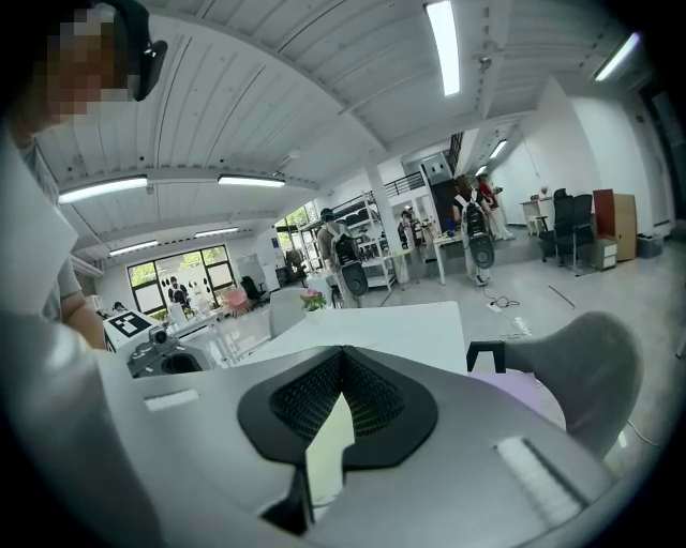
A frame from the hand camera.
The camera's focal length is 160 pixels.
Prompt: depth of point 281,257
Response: 5.22 m

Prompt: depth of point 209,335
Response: 1.53 m

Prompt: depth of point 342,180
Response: 3.67 m

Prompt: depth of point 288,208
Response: 4.59 m

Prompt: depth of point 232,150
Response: 1.77 m

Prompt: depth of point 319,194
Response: 4.00 m

